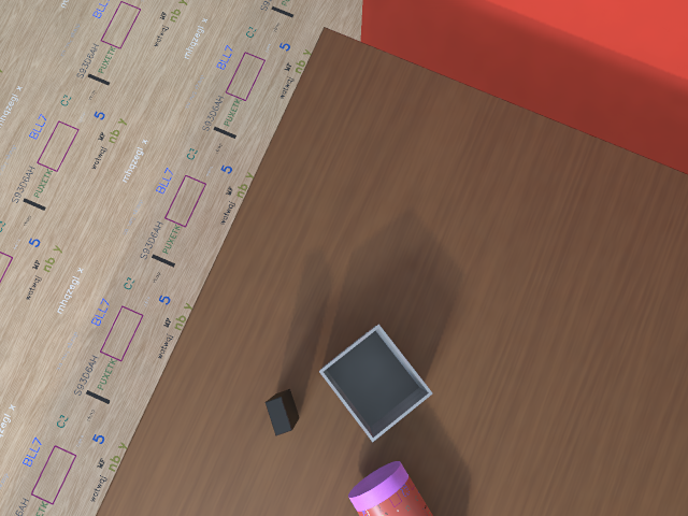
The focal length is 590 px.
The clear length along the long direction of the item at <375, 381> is 0.078 meters.
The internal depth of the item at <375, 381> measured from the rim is 0.071 meters.
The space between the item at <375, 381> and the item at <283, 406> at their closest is 0.041 meters.
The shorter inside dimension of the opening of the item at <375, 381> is 0.068 meters.
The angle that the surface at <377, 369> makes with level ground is 0 deg.
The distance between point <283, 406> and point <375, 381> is 0.127 meters.
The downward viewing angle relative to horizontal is 82 deg.
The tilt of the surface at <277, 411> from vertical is 89 deg.
